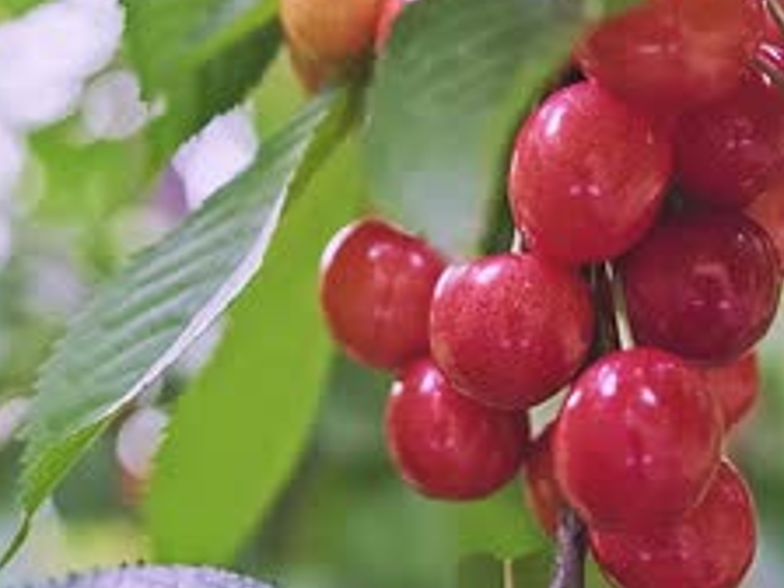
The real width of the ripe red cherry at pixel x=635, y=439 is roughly 2.1 centimetres.
